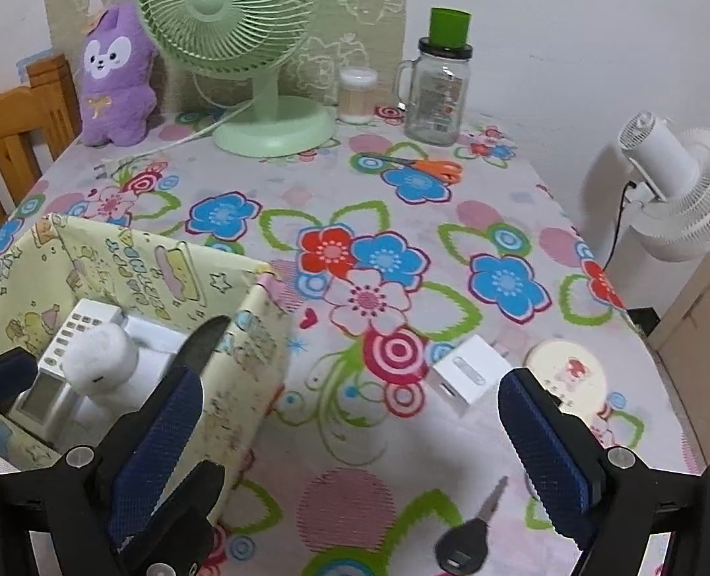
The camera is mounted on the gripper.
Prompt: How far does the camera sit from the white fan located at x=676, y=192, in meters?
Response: 0.54m

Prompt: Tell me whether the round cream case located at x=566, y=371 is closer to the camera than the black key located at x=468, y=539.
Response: no

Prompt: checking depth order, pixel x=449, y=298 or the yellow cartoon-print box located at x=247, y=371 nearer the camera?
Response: the yellow cartoon-print box located at x=247, y=371

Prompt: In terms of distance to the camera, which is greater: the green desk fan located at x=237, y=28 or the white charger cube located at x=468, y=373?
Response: the green desk fan

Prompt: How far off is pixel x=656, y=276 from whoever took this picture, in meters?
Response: 1.03m

